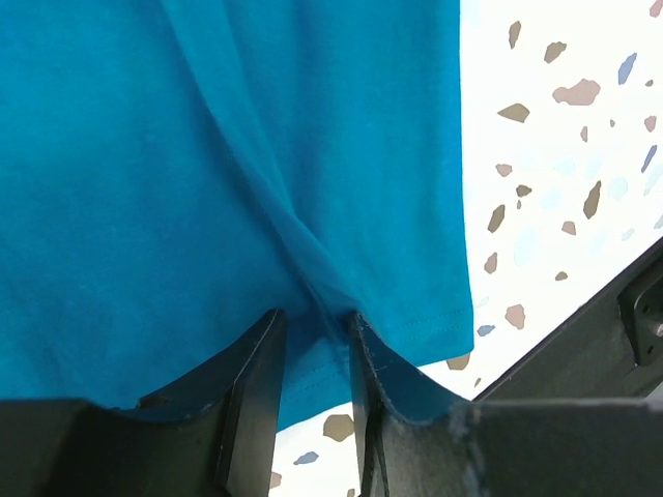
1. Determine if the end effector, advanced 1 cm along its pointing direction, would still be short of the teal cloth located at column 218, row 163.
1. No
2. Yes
2
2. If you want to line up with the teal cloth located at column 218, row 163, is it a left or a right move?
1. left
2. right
1
